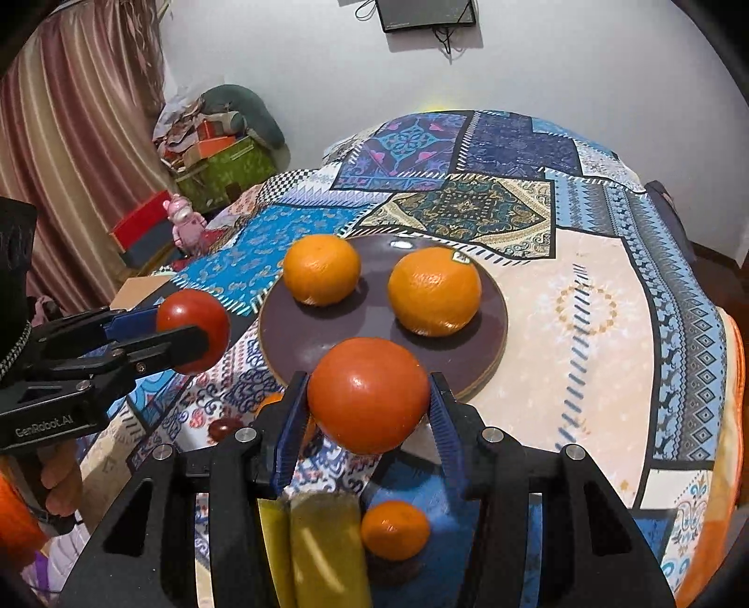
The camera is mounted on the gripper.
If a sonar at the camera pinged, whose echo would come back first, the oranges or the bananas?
The bananas
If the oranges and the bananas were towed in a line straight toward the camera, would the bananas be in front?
Yes
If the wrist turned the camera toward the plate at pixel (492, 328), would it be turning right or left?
Right
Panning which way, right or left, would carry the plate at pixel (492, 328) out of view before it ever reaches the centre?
Left
